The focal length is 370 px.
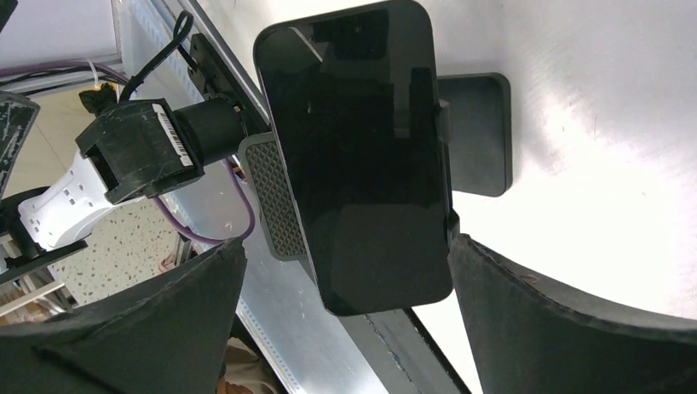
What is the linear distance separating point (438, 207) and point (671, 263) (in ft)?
0.366

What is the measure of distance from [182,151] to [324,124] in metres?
0.229

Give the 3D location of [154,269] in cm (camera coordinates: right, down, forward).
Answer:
(-111.1, 41.5, 210.4)

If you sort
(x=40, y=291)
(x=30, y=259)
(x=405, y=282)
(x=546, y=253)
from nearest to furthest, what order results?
1. (x=405, y=282)
2. (x=546, y=253)
3. (x=30, y=259)
4. (x=40, y=291)

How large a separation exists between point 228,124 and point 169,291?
0.309m

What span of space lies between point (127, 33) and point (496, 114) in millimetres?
543

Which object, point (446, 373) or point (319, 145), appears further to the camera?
point (446, 373)

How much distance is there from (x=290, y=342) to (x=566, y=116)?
575 millimetres

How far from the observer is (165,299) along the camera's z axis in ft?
0.276

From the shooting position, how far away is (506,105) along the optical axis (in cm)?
18.9

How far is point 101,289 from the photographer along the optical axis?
1.995m

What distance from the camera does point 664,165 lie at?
6.07 inches

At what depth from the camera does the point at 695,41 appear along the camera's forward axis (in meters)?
0.133

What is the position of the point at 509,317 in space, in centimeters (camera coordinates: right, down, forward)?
(4.5, 3.4, 10.2)

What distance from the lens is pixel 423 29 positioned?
140 mm

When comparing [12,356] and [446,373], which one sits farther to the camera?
[446,373]

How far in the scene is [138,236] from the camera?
213.2 centimetres

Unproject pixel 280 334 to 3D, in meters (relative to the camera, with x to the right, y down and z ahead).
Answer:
(-0.119, 0.243, 0.645)

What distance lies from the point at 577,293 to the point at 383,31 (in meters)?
0.110

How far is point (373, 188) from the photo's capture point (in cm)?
16.7

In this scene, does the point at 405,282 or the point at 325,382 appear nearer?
the point at 405,282

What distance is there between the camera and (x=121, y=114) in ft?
1.008

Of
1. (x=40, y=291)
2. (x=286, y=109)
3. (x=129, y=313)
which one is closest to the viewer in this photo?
(x=129, y=313)
